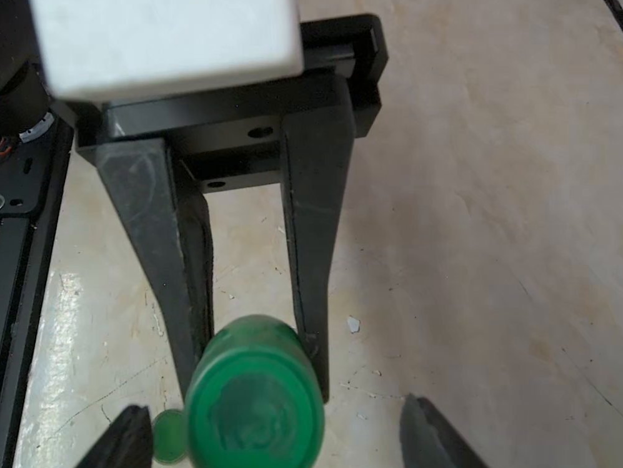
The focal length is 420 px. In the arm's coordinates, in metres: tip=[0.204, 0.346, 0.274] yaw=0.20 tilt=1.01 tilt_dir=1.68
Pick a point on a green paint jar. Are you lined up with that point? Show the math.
Green paint jar: at (253, 406)
Where the gripper would land if it went straight down: (276, 425)
Offset right in the picture ≈ -0.005 m
Offset up in the picture ≈ 0.003 m
Picture right, in the arm's axes = (cos(yaw), sin(yaw)) = (cos(0.20), sin(0.20)) = (0.980, 0.199)
Picture up, in the arm's axes = (-sin(yaw), cos(yaw)) = (-0.199, 0.980)
Move = offset right × picture right + offset up × picture up = -0.005 × (0.980, 0.199) + 0.003 × (-0.199, 0.980) = (-0.005, 0.002) m
New position = tip + move = (0.204, 0.346) + (-0.005, 0.002) = (0.199, 0.348) m
Distance to move = √((-0.005)² + 0.002²) = 0.005 m
Lined up (within 0.02 m)? 0.005 < 0.02, so yes
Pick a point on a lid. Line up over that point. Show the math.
Lid: at (165, 438)
Where the gripper would land if it went straight down: (276, 425)
Offset right in the picture ≈ -0.044 m
Offset up in the picture ≈ 0.004 m
Picture right, in the arm's axes = (cos(yaw), sin(yaw)) = (cos(0.20), sin(0.20)) = (0.980, 0.199)
Picture up, in the arm's axes = (-sin(yaw), cos(yaw)) = (-0.199, 0.980)
Move = offset right × picture right + offset up × picture up = -0.044 × (0.980, 0.199) + 0.004 × (-0.199, 0.980) = (-0.044, -0.005) m
New position = tip + move = (0.204, 0.346) + (-0.044, -0.005) = (0.160, 0.341) m
Distance to move = √((-0.044)² + (-0.005)²) = 0.044 m
Lined up before moving (within 0.02 m)? 0.044 ≥ 0.02, so no
